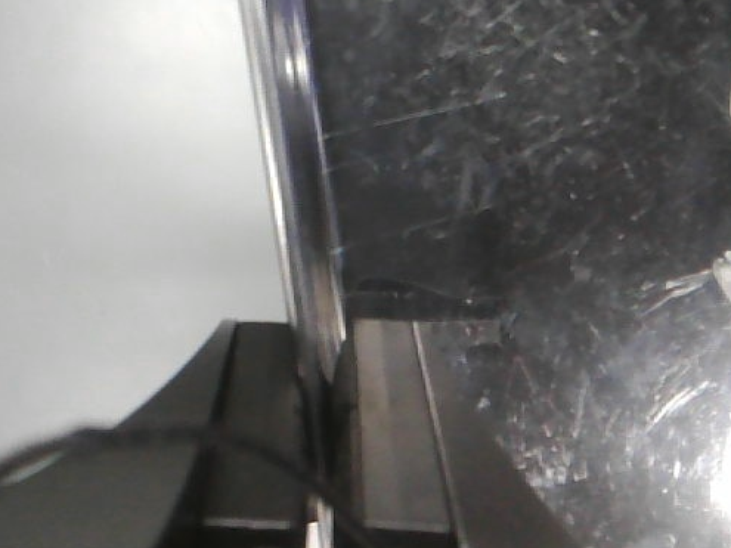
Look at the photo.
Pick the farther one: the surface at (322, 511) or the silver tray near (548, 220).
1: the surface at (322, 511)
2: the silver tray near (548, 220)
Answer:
2: the silver tray near (548, 220)
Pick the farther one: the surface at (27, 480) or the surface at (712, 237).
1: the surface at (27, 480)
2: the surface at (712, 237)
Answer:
2: the surface at (712, 237)
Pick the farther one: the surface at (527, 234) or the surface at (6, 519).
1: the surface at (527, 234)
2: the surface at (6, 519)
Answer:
1: the surface at (527, 234)
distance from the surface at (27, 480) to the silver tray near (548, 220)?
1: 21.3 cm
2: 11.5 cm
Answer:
2: 11.5 cm
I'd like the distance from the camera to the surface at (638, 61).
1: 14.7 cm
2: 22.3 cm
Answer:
1: 14.7 cm
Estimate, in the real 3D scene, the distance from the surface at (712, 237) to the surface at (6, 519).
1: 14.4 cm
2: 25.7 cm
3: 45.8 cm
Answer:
1: 14.4 cm
